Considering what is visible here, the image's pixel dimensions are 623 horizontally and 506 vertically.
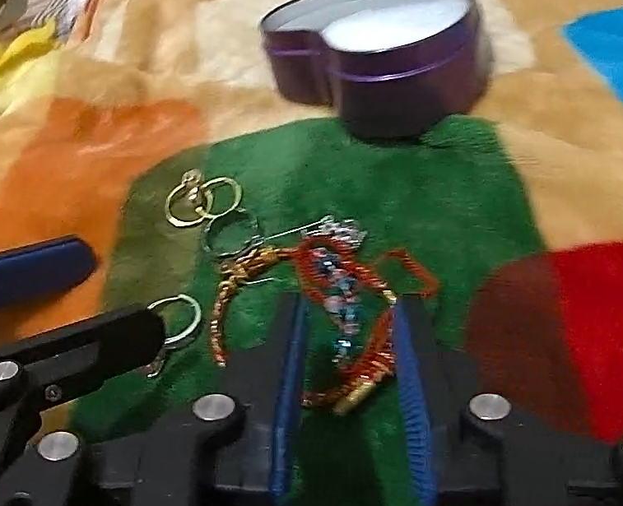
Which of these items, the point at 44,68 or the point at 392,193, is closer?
the point at 392,193

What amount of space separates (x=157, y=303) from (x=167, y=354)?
0.068 ft

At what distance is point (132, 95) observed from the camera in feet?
0.823

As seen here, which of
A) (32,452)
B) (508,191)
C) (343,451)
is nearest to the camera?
(32,452)

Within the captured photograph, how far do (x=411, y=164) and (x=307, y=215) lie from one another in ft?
0.134

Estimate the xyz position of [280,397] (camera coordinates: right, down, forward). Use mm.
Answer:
(-6, 26, 87)

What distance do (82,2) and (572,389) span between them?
2.575ft

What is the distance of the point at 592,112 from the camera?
0.164 meters

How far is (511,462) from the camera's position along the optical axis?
6.6 cm

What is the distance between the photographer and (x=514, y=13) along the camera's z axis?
0.218m

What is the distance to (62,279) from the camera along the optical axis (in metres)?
0.168

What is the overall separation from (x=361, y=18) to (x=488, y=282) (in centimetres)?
12.2

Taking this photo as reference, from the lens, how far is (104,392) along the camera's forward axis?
151 mm

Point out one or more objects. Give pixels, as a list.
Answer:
- bracelets (351, 325)

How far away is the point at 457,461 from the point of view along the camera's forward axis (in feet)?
0.235

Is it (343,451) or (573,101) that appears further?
(573,101)

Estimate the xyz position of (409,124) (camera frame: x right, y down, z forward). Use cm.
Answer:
(3.5, -4.6, 17.8)

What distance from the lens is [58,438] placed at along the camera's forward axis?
0.235ft
